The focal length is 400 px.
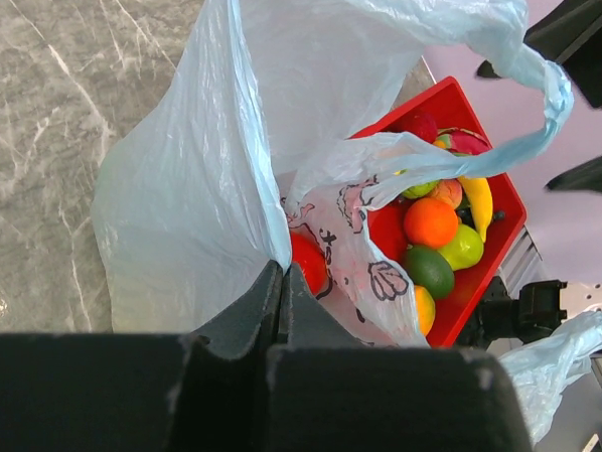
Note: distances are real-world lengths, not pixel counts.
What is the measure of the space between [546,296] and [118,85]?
2.055 feet

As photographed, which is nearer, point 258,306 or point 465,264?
point 258,306

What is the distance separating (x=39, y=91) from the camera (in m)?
0.366

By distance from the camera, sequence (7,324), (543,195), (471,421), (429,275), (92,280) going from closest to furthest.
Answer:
(471,421), (7,324), (92,280), (429,275), (543,195)

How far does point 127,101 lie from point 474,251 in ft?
1.711

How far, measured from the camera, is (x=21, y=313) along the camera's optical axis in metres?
0.320

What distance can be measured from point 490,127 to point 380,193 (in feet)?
2.168

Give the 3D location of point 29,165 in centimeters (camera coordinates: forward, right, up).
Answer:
(34.7, -24.2, 5.4)

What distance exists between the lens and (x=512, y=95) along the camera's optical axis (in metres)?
0.761

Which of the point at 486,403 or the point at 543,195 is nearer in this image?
the point at 486,403

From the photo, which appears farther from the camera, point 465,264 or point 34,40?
point 465,264

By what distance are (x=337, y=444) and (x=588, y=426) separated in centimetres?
106.3

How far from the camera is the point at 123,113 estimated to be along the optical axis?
407mm

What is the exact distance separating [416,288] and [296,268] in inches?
16.61

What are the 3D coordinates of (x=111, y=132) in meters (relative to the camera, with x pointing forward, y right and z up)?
(0.395, -0.192, 0.095)

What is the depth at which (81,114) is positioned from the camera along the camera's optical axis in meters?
0.382

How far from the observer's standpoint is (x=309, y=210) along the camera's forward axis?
1.125 ft

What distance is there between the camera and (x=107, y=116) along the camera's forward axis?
0.397 m

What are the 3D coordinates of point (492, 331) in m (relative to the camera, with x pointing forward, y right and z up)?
(0.645, 0.316, -0.174)

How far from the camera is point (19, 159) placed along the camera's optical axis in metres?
0.344

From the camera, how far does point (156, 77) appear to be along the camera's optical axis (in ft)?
1.437

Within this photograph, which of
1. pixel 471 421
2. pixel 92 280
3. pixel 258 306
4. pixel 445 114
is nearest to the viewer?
pixel 471 421

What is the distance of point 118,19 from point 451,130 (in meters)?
0.511
